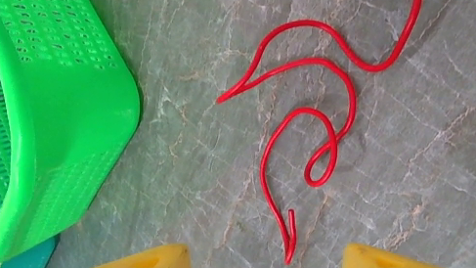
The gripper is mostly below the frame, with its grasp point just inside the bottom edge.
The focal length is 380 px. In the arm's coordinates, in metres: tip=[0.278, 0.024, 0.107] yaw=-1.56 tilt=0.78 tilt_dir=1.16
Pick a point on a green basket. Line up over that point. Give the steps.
Green basket: pixel (44, 98)
Going straight down, the gripper lands at: (413, 172)
Offset right in the picture ≈ -0.167 m
Offset up in the picture ≈ 0.028 m
Picture right, in the arm's axes = (cos(yaw), sin(yaw)) = (cos(-1.56), sin(-1.56)) = (0.011, -1.000)
Picture up, in the arm's axes = (-sin(yaw), cos(yaw)) = (1.000, 0.011)
Move = offset right × picture right + offset up × picture up = -0.167 × (0.011, -1.000) + 0.028 × (1.000, 0.011) = (0.026, 0.167) m
New position = tip + move = (0.278, 0.024) + (0.026, 0.167) = (0.304, 0.191) m
Length of the move = √(0.026² + 0.167²) = 0.169 m
Lined up before moving (within 0.02 m)? 0.169 ≥ 0.02, so no
